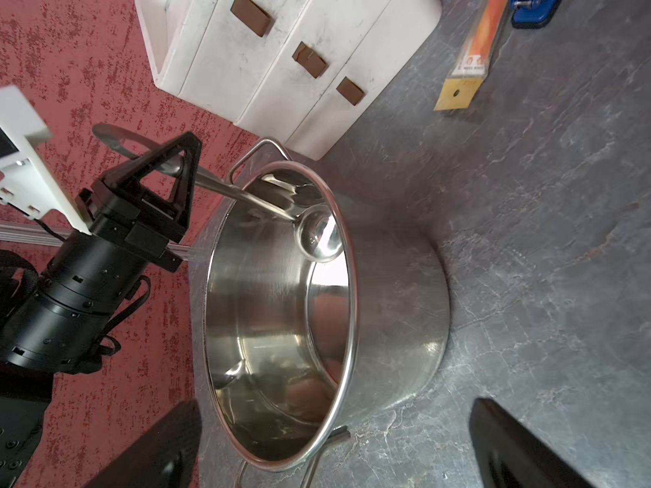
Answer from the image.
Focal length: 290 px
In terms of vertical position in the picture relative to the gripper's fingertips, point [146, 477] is further down.
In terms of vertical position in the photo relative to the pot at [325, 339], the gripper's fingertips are further down.
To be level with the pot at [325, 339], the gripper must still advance 26.2 centimetres.
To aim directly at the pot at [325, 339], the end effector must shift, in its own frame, down.
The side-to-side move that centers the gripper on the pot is 1.1 centimetres left.
